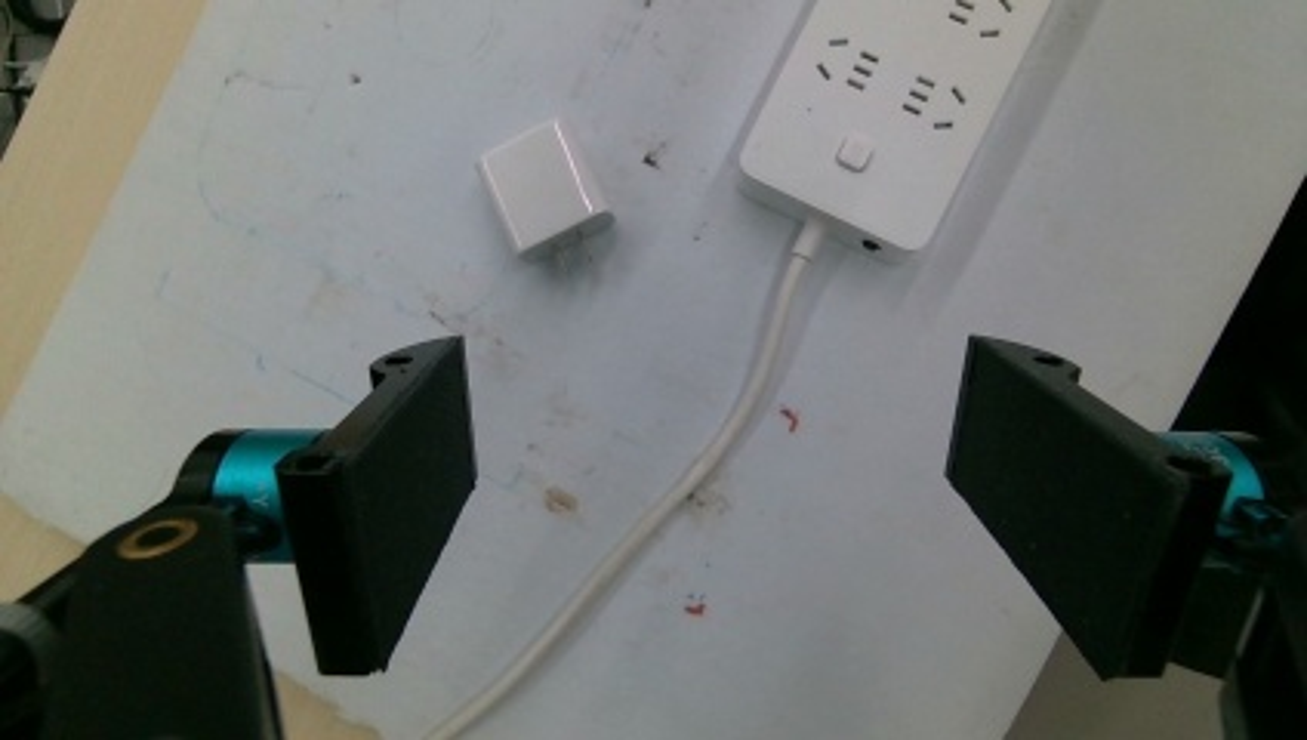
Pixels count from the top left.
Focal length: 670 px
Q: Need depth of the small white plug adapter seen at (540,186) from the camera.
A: 29.1 centimetres
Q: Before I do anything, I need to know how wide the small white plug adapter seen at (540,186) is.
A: 4.2 centimetres
